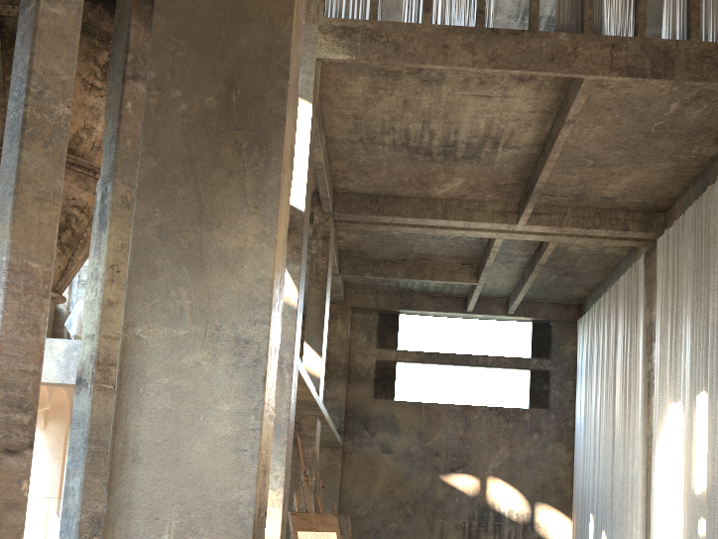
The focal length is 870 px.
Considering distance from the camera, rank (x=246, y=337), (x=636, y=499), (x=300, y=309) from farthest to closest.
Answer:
1. (x=636, y=499)
2. (x=300, y=309)
3. (x=246, y=337)

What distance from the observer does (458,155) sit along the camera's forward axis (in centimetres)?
1929

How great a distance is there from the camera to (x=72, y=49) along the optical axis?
21.3 feet

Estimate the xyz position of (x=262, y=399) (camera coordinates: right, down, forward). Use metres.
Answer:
(-0.71, 0.95, 6.35)

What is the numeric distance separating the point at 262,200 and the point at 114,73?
2564 millimetres

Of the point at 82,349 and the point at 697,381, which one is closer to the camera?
the point at 82,349

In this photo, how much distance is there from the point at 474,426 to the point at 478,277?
5.87m

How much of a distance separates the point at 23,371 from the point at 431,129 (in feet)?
44.0

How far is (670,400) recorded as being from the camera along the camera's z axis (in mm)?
19128

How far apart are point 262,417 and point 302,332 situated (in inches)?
947

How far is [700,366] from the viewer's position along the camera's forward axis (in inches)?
689

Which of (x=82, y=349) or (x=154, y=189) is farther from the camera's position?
(x=82, y=349)

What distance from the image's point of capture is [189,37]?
7.16 metres

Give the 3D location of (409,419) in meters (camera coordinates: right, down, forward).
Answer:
(1.72, 5.14, 29.70)

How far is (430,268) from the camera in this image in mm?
26941

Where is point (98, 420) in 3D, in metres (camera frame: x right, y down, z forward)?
(-2.24, 1.29, 7.48)

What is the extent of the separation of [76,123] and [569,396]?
23710mm

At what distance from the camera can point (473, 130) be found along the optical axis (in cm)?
1810

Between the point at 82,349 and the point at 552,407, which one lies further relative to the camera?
the point at 552,407

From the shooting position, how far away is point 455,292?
3003cm

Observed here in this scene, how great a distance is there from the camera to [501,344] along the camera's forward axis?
58196mm

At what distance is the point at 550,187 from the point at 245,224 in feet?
48.9

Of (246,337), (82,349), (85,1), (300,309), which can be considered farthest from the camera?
(300,309)
